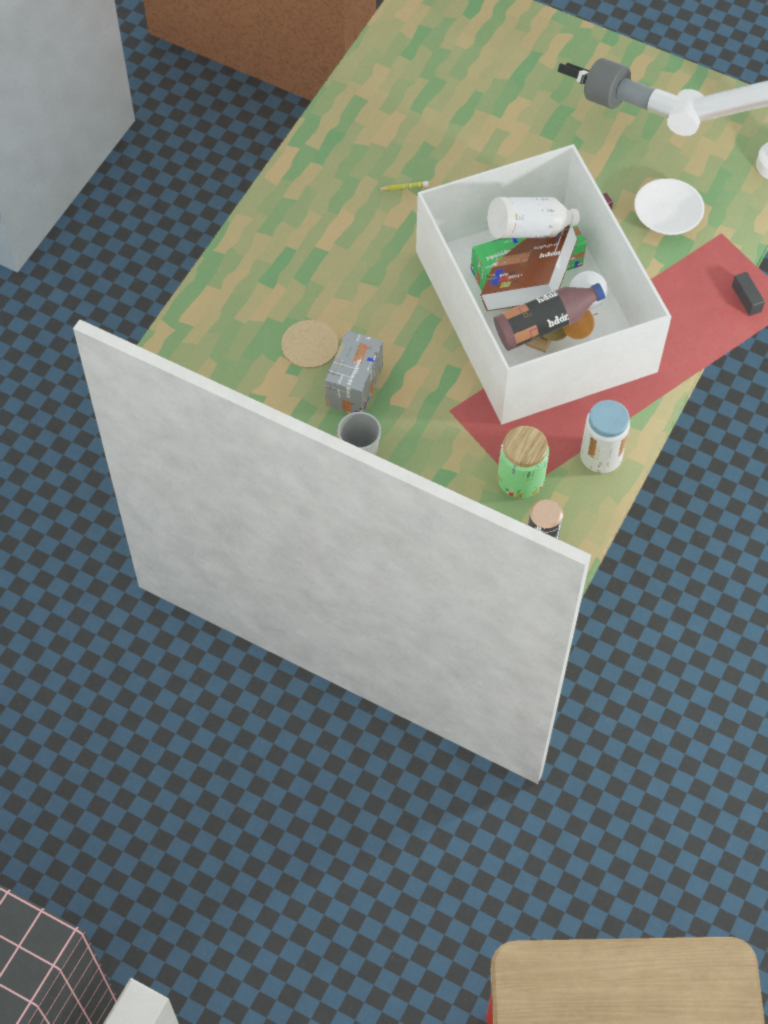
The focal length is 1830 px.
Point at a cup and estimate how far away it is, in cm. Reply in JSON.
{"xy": [360, 431], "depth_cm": 312.9}
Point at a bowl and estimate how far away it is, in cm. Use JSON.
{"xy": [669, 206], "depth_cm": 341.6}
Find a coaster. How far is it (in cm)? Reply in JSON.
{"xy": [309, 344], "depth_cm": 326.4}
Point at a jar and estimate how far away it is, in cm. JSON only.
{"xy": [523, 462], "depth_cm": 301.8}
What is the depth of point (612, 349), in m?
3.11
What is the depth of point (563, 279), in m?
3.33
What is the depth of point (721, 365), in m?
4.13
